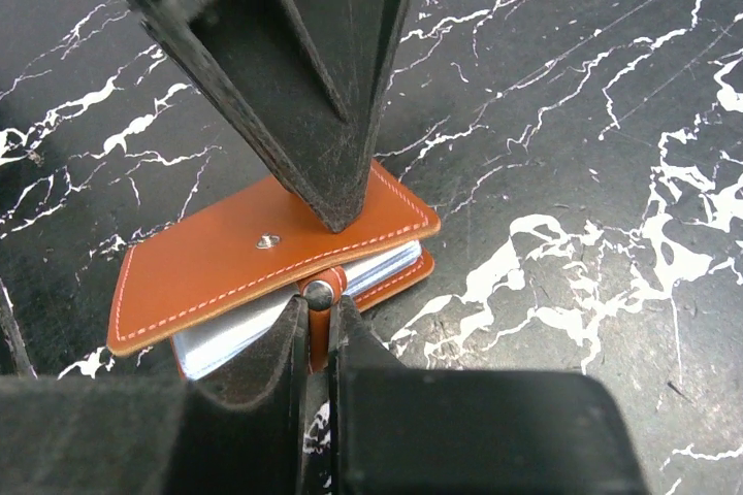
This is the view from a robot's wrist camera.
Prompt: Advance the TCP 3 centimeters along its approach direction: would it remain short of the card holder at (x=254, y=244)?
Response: no

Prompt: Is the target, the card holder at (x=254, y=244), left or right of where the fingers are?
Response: left

